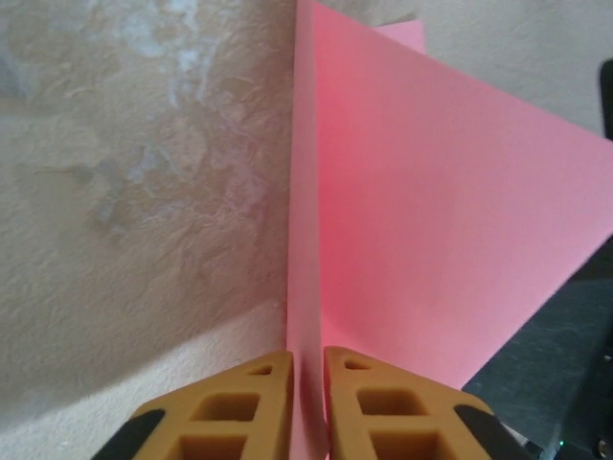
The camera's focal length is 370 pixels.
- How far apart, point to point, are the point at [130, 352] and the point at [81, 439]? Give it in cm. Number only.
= 2.4
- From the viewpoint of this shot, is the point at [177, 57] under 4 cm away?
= no
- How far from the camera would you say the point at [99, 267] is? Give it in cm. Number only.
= 8.1
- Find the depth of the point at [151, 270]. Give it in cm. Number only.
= 8.8
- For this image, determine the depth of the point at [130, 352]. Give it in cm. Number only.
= 9.1
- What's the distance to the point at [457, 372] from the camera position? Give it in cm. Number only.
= 11.4
